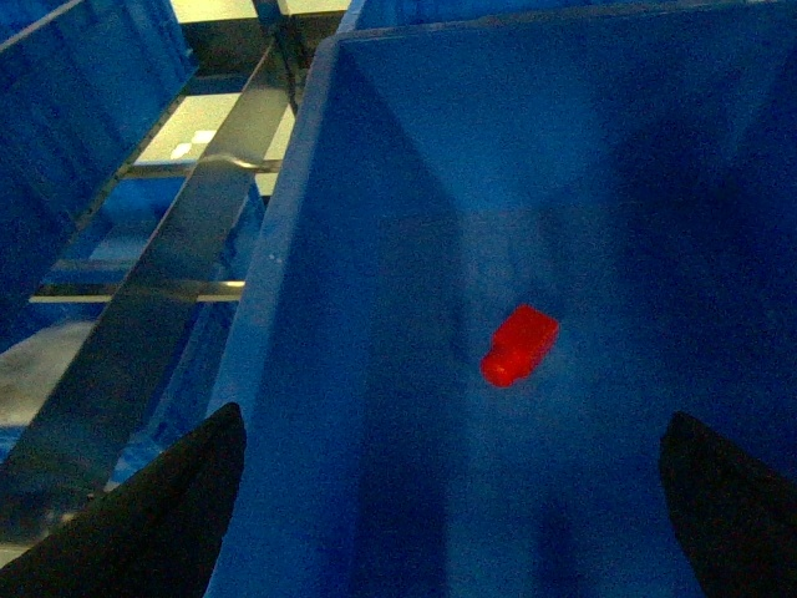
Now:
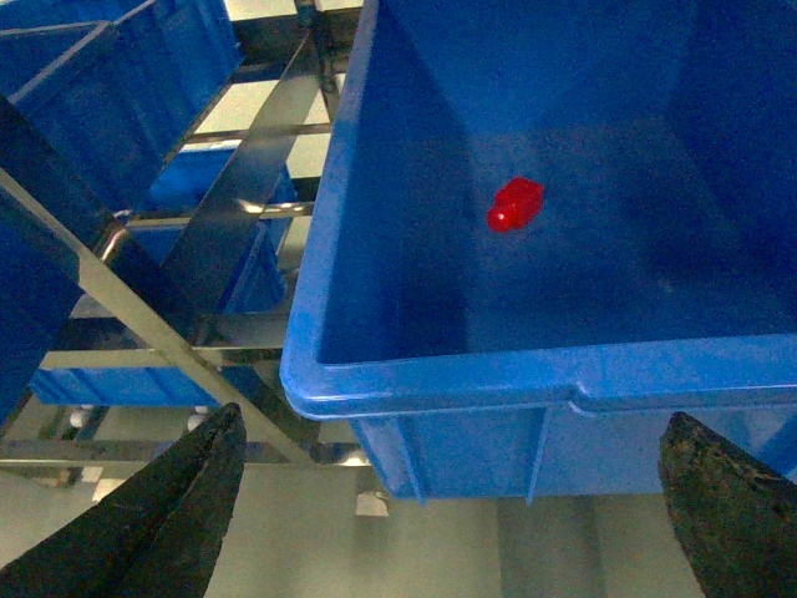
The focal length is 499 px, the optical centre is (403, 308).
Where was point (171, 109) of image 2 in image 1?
[88, 150]
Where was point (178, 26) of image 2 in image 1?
[100, 40]
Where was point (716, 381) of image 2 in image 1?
out of view
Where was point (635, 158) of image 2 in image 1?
[680, 264]
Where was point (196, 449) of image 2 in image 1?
on the gripper
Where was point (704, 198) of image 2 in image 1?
[776, 339]
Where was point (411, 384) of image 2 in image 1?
out of view
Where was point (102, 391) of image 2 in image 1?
hidden
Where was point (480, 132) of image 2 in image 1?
[475, 209]
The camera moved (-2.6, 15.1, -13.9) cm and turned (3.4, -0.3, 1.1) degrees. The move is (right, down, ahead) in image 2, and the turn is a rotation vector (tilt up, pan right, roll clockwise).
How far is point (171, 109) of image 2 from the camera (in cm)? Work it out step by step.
Match in image 1: (88, 150)
Lens distortion: small
Without the rotation = (88, 150) rotated by (-3.4, 0.3, -1.1) degrees = (94, 188)
Disparity in y = 188 - 109 = 79 px
Pixels from centre = 188 - 308 = -120 px
Depth = (focal length * move down - pixels from centre * move ahead) / disparity = (499 * 15.1 - (-120) * (-13.9)) / 79 = (7534.9 - 1668) / 79 = 5866.9 / 79 = 74.3 cm
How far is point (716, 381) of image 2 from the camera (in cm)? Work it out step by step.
Match in image 1: out of view, so can't triangulate
Depth: about 18.1 cm
